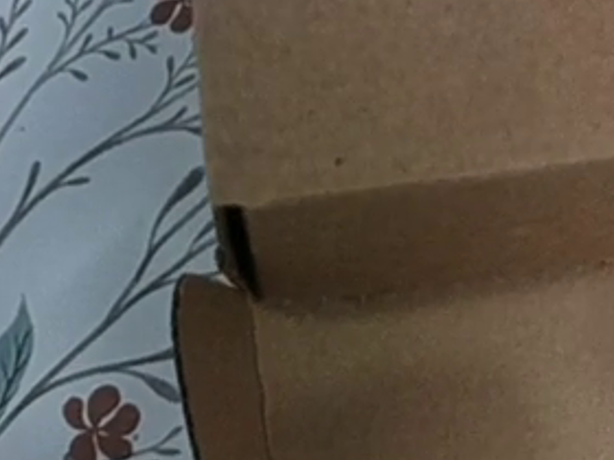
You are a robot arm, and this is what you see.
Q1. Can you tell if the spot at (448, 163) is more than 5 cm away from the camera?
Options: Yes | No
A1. Yes

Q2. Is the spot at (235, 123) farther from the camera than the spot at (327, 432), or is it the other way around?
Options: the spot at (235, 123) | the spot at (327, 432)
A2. the spot at (327, 432)

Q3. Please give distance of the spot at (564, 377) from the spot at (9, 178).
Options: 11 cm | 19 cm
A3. 11 cm

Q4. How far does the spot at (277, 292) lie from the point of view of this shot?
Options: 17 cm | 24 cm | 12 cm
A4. 12 cm

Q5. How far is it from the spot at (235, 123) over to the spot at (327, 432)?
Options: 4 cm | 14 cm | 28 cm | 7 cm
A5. 7 cm

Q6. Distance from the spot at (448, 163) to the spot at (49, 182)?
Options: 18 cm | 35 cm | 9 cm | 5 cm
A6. 9 cm

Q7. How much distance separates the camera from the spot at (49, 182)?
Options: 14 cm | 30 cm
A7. 14 cm

